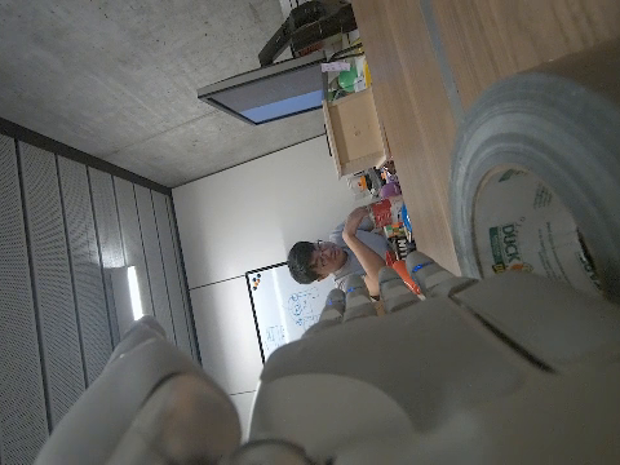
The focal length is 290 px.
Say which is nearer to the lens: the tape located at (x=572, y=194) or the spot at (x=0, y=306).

The tape located at (x=572, y=194) is the nearer one.

